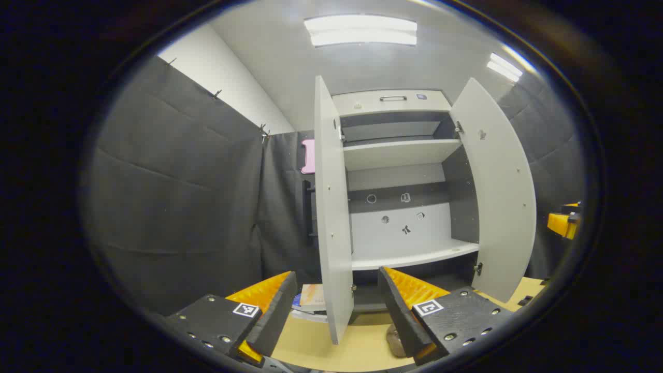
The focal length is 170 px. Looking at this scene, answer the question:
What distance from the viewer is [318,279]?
3.376 feet

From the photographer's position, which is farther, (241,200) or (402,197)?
(241,200)

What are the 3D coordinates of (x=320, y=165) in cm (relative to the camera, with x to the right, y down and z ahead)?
(-1.9, -5.0, 30.1)

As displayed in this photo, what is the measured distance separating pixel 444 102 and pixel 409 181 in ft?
1.597

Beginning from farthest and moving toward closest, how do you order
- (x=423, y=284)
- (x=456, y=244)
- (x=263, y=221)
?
(x=263, y=221) > (x=456, y=244) > (x=423, y=284)

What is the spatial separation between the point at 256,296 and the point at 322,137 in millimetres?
317

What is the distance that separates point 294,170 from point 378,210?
0.835 m

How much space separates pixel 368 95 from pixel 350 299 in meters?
0.909

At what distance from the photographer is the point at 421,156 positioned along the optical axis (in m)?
0.650

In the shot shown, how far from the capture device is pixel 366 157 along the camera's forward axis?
666 millimetres

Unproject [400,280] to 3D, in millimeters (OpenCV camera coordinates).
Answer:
(61, 91, 116)

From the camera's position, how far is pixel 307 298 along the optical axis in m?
0.635

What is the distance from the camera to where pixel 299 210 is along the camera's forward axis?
1.199m

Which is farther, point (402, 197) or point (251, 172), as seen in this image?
point (251, 172)

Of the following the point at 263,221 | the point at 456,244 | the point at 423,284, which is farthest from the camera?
the point at 263,221

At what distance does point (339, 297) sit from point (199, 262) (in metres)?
0.749

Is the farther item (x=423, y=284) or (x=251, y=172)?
(x=251, y=172)

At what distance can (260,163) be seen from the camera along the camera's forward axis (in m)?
1.307

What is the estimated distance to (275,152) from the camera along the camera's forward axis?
1.396m

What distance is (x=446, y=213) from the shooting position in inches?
25.34

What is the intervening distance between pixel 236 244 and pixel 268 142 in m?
1.028

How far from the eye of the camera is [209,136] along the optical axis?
793 mm

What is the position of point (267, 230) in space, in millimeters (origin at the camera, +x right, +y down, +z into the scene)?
(-473, 348, 1132)
